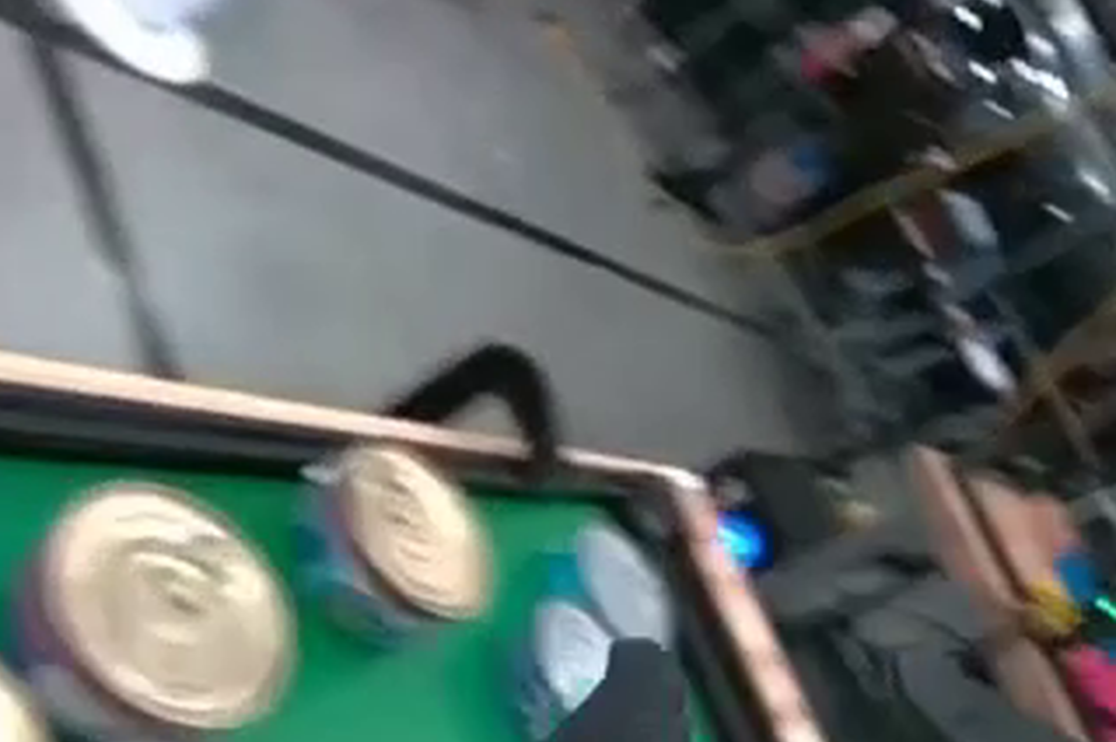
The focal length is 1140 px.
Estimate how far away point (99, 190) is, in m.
1.815
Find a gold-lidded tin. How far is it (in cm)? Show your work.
Position in the image: (393, 544)
Opposite edges: (362, 447), (421, 630)
Size in pixels = sqrt((421 - 362)^2 + (630 - 447)^2) = 192 px
True size ≈ 8.5 cm
Distance = focal length * true size / size in pixels = 1140 * 8.5 / 192 = 50.5 cm
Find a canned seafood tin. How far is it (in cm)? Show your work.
Position in the image: (152, 600)
Opposite edges: (15, 610), (288, 610)
Size in pixels = 288 - 15 = 273 px
True size ≈ 9.0 cm
Distance = focal length * true size / size in pixels = 1140 * 9.0 / 273 = 37.6 cm
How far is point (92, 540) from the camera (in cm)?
35.2
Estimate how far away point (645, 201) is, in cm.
452.7
